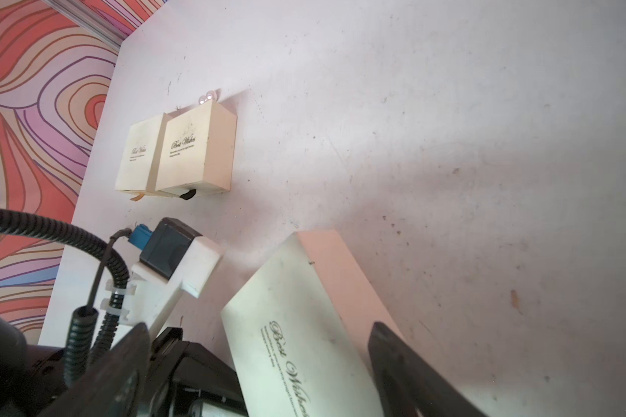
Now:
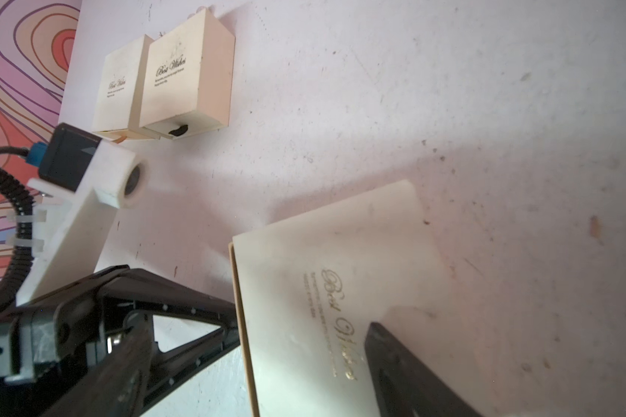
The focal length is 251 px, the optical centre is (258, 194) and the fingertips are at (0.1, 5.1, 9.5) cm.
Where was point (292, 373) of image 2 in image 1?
out of view
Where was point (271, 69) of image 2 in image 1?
[265, 146]
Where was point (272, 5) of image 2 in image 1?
[266, 93]
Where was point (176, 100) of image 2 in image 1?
[186, 171]
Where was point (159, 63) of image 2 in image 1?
[174, 138]
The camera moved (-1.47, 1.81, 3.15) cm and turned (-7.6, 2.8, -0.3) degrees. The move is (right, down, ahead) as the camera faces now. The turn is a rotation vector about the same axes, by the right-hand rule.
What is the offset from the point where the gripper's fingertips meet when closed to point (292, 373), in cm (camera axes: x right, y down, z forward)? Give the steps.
Match in image 1: out of view, so can't triangulate
Depth by eye ≈ 11.7 cm
Right of the camera ≈ 1.6 cm
Down from the camera ≈ 7.8 cm
Offset = (right, down, depth) - fingertips = (1.6, 7.8, 11.7) - (0.1, 5.1, 9.5) = (1.5, 2.7, 2.2) cm
Between the fingers? no
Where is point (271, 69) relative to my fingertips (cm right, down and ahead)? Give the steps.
Match in image 1: (265, 146)
Lens distortion: small, but non-square pixels can throw off triangulation
Depth by eye ≈ 19.6 cm
Right of the camera ≈ 1.0 cm
Down from the camera ≈ -9.1 cm
Offset = (right, down, depth) - fingertips = (1.0, -9.1, 19.6) - (0.1, 5.1, 9.5) = (0.9, -14.2, 10.1) cm
Between the fingers? no
